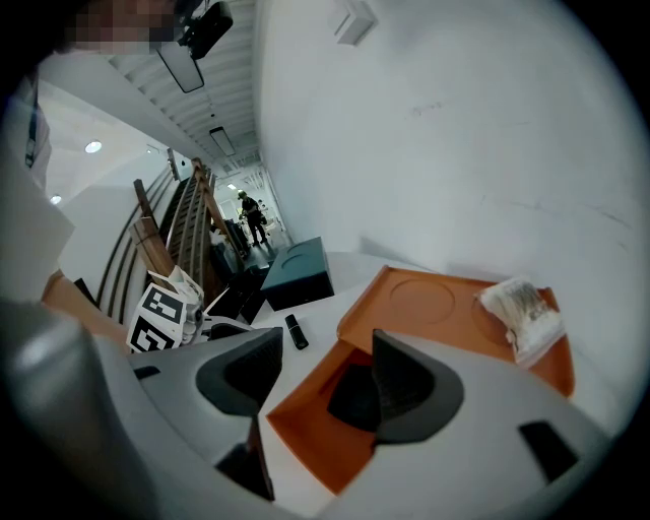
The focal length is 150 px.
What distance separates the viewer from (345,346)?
0.565 ft

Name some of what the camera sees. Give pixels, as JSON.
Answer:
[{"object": "white wrapped packet", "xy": [521, 310]}]

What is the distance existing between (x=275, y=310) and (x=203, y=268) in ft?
6.80

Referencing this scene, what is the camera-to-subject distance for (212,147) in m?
2.38

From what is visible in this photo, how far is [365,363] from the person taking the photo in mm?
172

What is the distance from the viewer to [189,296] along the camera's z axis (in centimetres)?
94.2

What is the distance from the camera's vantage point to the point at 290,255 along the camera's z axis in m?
0.44

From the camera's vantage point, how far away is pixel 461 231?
0.21m

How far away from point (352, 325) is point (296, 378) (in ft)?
0.41

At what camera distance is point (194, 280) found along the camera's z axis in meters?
1.46

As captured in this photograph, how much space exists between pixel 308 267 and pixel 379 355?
27.5 centimetres

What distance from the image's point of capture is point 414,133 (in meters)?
0.21

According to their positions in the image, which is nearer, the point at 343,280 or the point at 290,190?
the point at 343,280

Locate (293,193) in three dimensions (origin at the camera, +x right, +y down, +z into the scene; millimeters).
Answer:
(-317, -626, 1422)

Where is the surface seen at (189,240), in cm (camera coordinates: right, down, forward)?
(-168.5, -21.6, 153.9)

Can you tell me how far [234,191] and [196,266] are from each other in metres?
2.80

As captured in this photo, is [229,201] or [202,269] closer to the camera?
[202,269]

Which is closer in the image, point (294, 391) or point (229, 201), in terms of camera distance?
point (294, 391)
